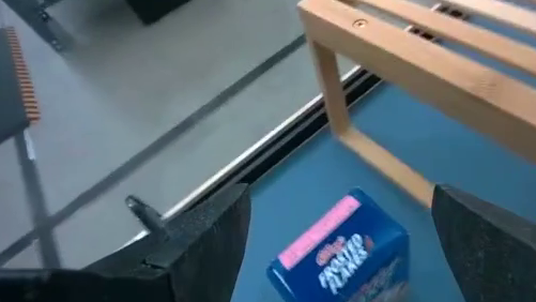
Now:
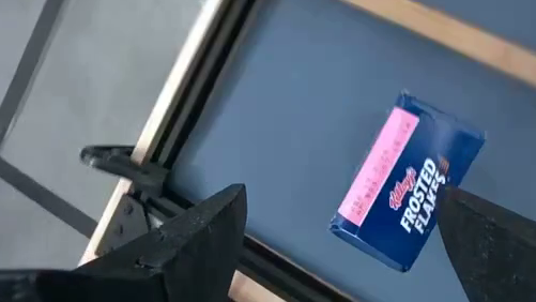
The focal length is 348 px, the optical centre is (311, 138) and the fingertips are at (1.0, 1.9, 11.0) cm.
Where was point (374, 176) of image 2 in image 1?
[314, 236]
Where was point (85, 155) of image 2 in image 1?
[128, 199]
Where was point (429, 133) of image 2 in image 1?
[364, 218]
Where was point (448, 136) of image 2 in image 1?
[378, 225]
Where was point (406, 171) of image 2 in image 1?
[337, 238]
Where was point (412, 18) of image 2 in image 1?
[401, 177]
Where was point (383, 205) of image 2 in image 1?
[311, 258]
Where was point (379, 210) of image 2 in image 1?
[307, 262]
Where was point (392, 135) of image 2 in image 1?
[337, 211]
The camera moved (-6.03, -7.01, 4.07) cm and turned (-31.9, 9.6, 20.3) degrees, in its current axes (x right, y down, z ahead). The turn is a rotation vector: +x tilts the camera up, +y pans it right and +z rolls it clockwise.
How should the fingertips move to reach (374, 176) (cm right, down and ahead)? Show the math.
Same point in image 1: (314, 236)
Lens distortion: small
Without the rotation = (314, 236) rotated by (31.9, -9.6, -20.3) degrees = (254, 44)
Disparity in y = 44 − 176 = -132 px
Pixels from centre = 44 − 138 = -94 px
Depth = (focal length × move down − pixels from centre × move ahead) / disparity = (348 × (-7.01) − (-94) × 4.07) / (-132) = (-2439.48 − (-382.58)) / (-132) = -2056.9 / (-132) = 15.6 cm
Right of the camera = (x − centre x) × depth / focal length = (374 − 311) × 15.6 / 348 = 2.8 cm
Down from the camera = (y − centre y) × depth / focal length = (176 − 138) × 15.6 / 348 = 1.7 cm
Offset = (right, down, depth) − fingertips = (2.8, 1.7, 15.6) − (1.0, 1.9, 11.0) = (1.8, -0.2, 4.6) cm
Between the fingers? no
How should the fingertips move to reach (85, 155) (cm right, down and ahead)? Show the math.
Same point in image 1: (128, 199)
Lens distortion: small
Without the rotation = (128, 199) rotated by (31.9, -9.6, -20.3) degrees = (46, 79)
Disparity in y = 79 − 155 = -76 px
Pixels from centre = 79 − 138 = -59 px
Depth = (focal length × move down − pixels from centre × move ahead) / disparity = (348 × (-7.01) − (-59) × 4.07) / (-76) = (-2439.48 − (-240.13)) / (-76) = -2199.35 / (-76) = 28.9 cm
Right of the camera ≈ -19.0 cm
Down from the camera ≈ 1.5 cm
Offset = (right, down, depth) − fingertips = (-19.0, 1.5, 28.9) − (1.0, 1.9, 11.0) = (-20.0, -0.4, 17.9) cm
Between the fingers? no
